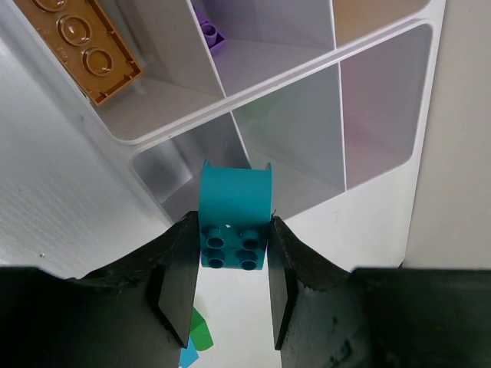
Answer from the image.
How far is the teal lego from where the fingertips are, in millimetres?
22
